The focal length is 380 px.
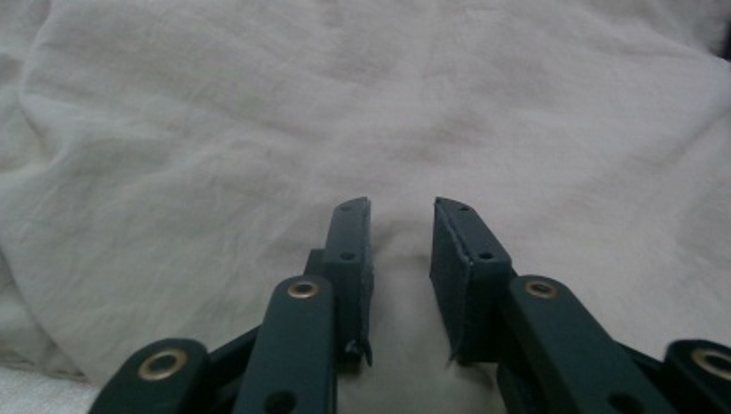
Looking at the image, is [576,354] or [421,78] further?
[421,78]

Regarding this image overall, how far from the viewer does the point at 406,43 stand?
0.184 m

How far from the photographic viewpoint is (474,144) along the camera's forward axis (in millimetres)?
153

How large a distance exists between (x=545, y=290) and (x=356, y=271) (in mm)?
36

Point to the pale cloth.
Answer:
(345,104)

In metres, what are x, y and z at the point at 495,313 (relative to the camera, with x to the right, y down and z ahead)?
(0.026, 0.021, 0.075)

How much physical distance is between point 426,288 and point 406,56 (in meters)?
0.125

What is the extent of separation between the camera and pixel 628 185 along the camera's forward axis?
0.150 meters

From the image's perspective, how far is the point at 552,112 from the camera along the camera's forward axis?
0.172 metres

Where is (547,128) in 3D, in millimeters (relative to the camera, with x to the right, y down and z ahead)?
(81, -35, 166)

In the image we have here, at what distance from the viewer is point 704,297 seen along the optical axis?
12.0 centimetres

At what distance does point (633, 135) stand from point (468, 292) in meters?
0.151

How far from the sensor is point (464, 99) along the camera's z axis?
0.547 ft

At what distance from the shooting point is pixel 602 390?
48 mm

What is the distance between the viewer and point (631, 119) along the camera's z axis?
7.03 inches

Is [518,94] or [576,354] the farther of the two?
[518,94]

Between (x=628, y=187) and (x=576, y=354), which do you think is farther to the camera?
(x=628, y=187)

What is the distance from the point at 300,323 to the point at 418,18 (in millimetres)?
182
